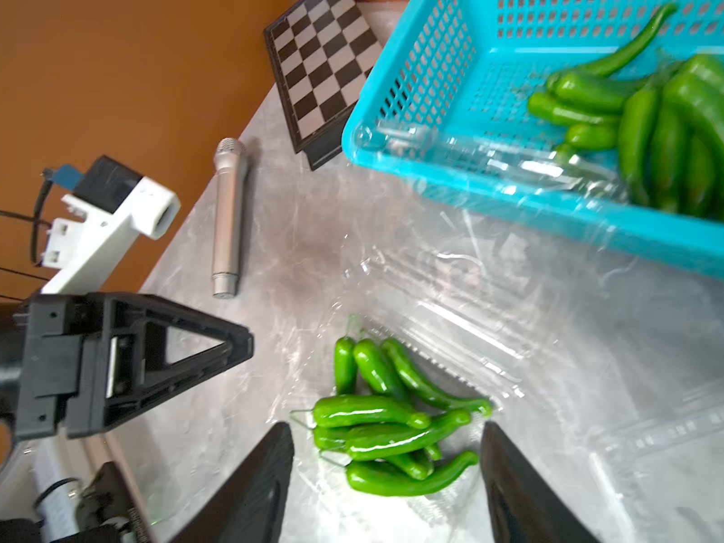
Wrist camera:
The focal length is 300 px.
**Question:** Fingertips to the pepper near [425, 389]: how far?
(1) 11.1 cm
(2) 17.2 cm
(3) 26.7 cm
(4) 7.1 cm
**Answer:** (2)

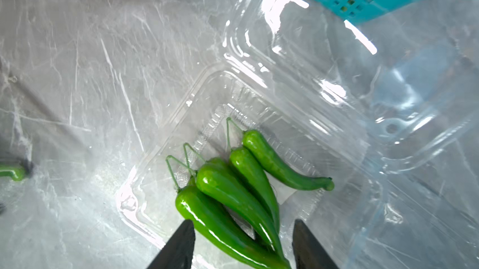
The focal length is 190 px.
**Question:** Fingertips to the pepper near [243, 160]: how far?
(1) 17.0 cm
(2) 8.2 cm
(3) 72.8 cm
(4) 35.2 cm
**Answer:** (2)

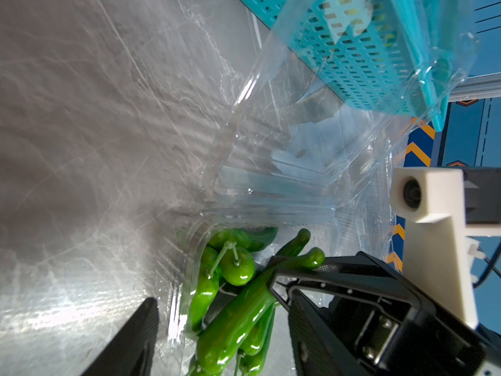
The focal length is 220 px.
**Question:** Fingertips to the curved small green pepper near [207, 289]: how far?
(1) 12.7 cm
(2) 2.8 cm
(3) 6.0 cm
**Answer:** (3)

